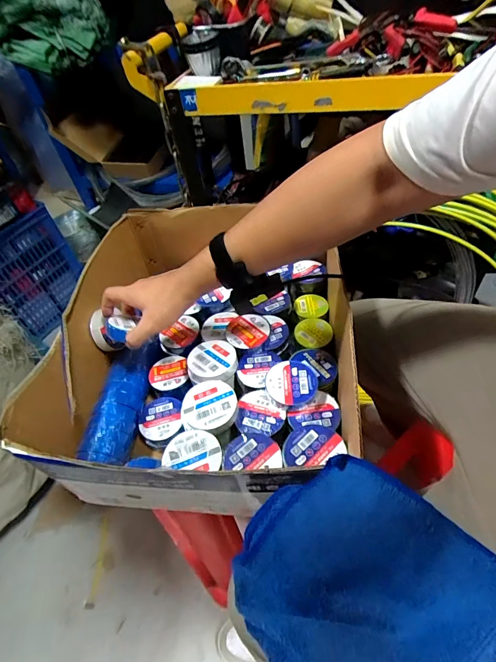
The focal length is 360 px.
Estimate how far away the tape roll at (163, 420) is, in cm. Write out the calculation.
Endpoints: (160, 397), (160, 449)
True size ≈ 7.5 cm
Size in pixels = 449 - 397 = 52 px
Depth = focal length · true size / size in pixels = 360 · 7.5 / 52 = 51.9 cm
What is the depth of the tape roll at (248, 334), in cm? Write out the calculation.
Endpoints: (225, 332), (270, 332)
True size ≈ 6.8 cm
Size in pixels = 270 - 225 = 45 px
Depth = focal length · true size / size in pixels = 360 · 6.8 / 45 = 54.4 cm
